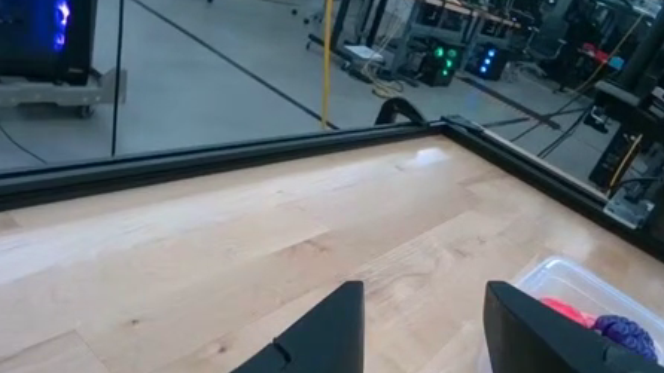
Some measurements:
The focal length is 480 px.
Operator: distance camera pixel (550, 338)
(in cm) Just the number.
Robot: 7.1
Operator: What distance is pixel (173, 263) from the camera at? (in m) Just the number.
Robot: 0.337
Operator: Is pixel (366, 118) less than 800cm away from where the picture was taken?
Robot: Yep
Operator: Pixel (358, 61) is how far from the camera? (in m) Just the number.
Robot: 4.313
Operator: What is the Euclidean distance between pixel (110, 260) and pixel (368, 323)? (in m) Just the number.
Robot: 0.175
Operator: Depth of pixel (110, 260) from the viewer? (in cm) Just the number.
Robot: 32.2
